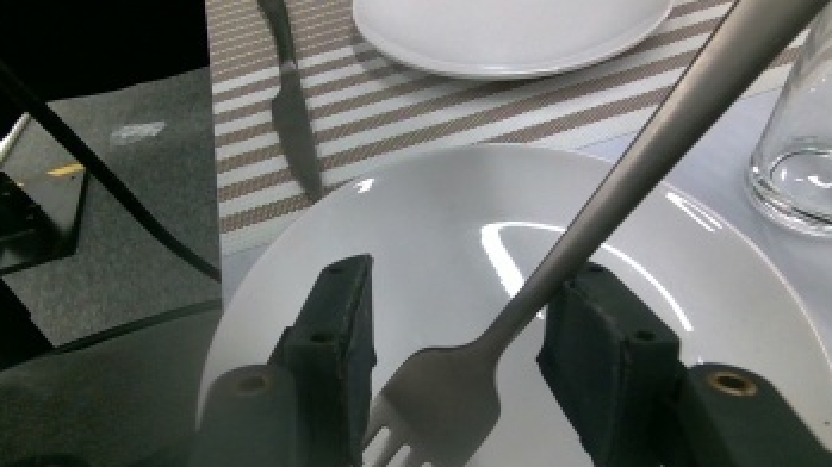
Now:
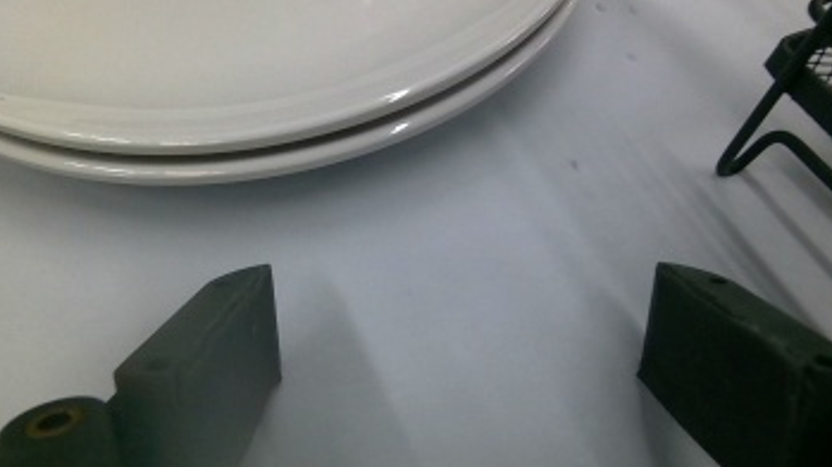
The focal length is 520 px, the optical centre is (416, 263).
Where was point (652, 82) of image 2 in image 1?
out of view
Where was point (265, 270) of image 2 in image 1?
on the gripper
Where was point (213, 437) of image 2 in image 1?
on the gripper
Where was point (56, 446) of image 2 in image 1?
on the gripper
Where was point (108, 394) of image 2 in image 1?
on the gripper
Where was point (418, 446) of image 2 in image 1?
out of view
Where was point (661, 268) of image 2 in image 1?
on the gripper
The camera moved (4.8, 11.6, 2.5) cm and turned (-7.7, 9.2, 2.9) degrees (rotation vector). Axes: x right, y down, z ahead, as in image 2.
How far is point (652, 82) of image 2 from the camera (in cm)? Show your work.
In image 1: out of view, so can't triangulate
Estimated depth ~ 14.4 cm
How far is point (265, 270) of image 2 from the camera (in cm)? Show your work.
In image 1: it moves with the camera, so can't triangulate
Estimated depth ~ 8.5 cm
